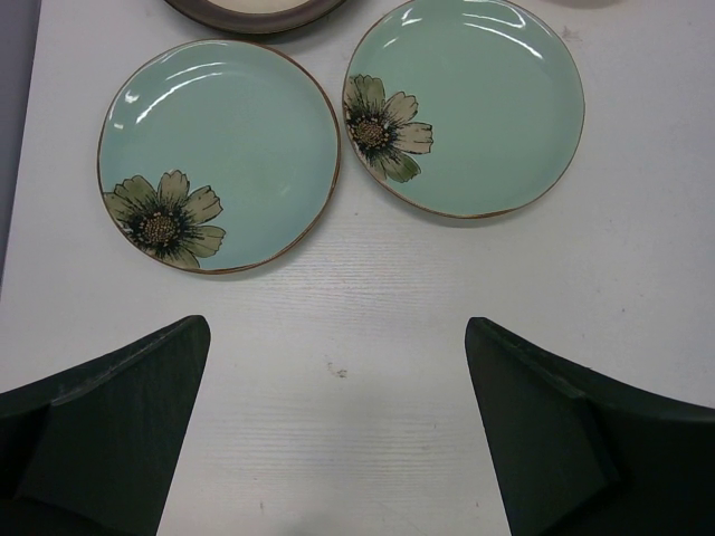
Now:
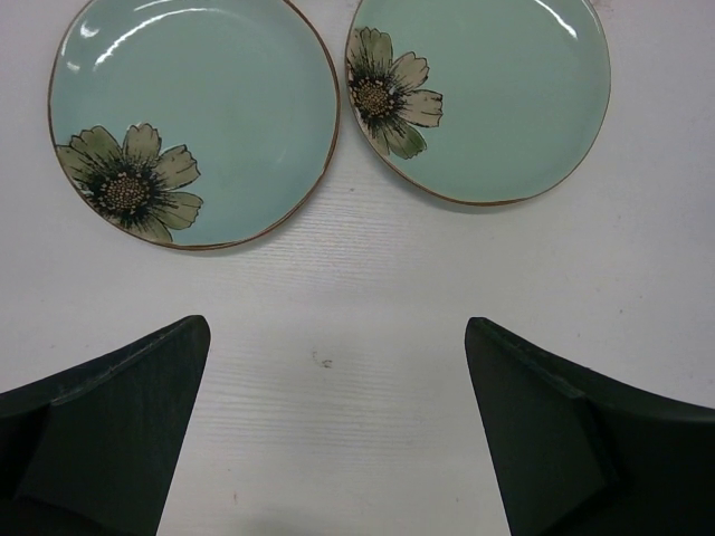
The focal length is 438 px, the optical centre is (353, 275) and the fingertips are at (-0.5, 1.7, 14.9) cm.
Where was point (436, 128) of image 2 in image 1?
[428, 154]
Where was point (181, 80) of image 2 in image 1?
[205, 132]
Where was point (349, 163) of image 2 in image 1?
[352, 191]
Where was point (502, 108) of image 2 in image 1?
[488, 132]
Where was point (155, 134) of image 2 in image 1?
[184, 178]
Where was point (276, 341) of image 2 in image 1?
[294, 354]
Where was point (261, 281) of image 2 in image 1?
[279, 300]
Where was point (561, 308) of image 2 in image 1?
[563, 310]
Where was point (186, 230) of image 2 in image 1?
[211, 257]
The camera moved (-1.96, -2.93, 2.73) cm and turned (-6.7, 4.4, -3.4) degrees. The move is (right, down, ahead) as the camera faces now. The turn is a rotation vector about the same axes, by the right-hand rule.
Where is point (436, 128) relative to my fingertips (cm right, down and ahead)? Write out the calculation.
In image 1: (428, 154)
Lens distortion: small
Corrected for the turn = (428, 154) rotated by (6.7, -4.4, 3.4) degrees = (405, 102)
Shift in x = 405 - 436 = -31 px
Pixels from centre = 405 - 353 = 52 px
Depth = (focal length × move right - pixels from centre × move ahead) / shift = (438 × (-1.96) - 52 × 2.73) / (-31) = (-858.48 - 141.96) / (-31) = -1000.44 / (-31) = 32.3 cm
Right of the camera = (x - centre x) × depth / focal length = (436 - 353) × 32.3 / 438 = 6.1 cm
Down from the camera = (y - centre y) × depth / focal length = (128 - 275) × 32.3 / 438 = -10.8 cm
Offset = (right, down, depth) - fingertips = (6.1, -10.8, 32.3) - (-0.5, 1.7, 14.9) = (6.6, -12.5, 17.4) cm
Between the fingers? no
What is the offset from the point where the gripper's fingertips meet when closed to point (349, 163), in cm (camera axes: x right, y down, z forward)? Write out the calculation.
In image 1: (352, 191)
Lens distortion: small
Corrected for the turn = (352, 191) rotated by (6.7, -4.4, 3.4) degrees = (324, 135)
Shift in y = 135 - 163 = -28 px
Pixels from centre = 135 - 275 = -140 px
Depth = (focal length × move down - pixels from centre × move ahead) / shift = (438 × (-2.93) - (-140) × 2.73) / (-28) = (-1283.34 - (-382.2)) / (-28) = -901.14 / (-28) = 32.2 cm
Right of the camera = (x - centre x) × depth / focal length = (349 - 353) × 32.2 / 438 = -0.3 cm
Down from the camera = (y - centre y) × depth / focal length = (163 - 275) × 32.2 / 438 = -8.2 cm
Offset = (right, down, depth) - fingertips = (-0.3, -8.2, 32.2) - (-0.5, 1.7, 14.9) = (0.2, -9.9, 17.3) cm
Between the fingers? no
